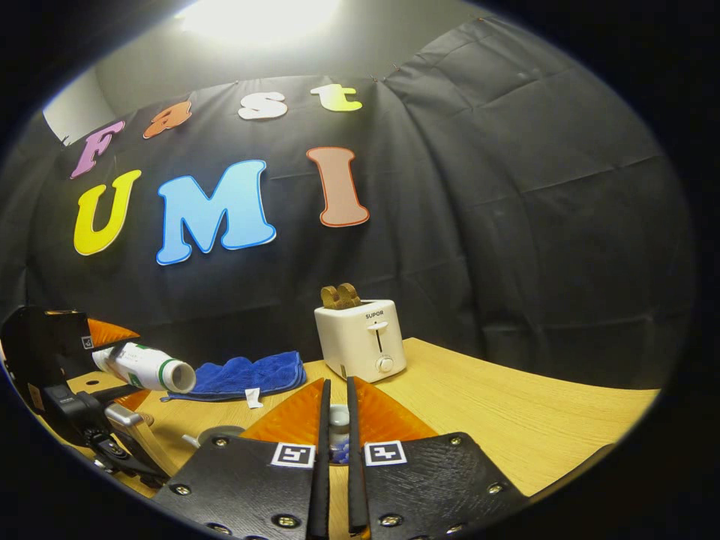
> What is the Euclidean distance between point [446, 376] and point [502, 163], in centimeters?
59.9 centimeters
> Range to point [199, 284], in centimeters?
56.4 centimeters
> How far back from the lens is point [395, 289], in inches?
30.6 inches
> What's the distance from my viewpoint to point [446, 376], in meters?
0.375 meters
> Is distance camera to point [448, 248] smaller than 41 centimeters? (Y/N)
N
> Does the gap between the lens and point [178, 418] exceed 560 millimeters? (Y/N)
N
